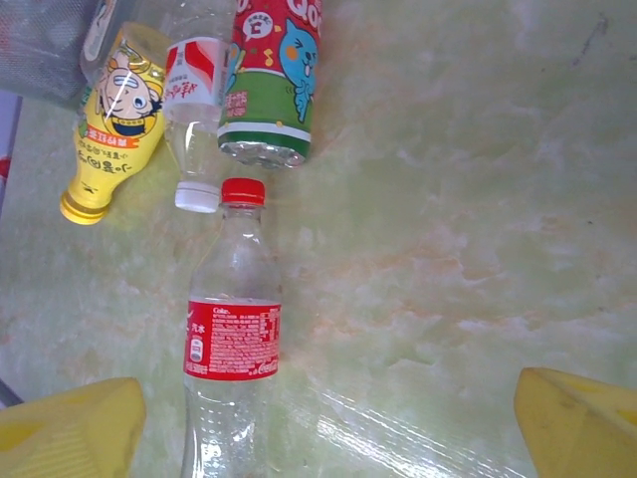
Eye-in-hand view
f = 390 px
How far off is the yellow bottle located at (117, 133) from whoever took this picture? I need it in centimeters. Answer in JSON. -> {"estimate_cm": 33.3}
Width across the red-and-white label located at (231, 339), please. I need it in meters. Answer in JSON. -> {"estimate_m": 0.058}
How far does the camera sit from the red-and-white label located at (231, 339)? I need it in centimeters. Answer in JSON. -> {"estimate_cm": 23.0}
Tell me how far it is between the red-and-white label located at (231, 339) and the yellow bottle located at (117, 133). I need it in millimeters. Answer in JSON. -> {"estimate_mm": 220}
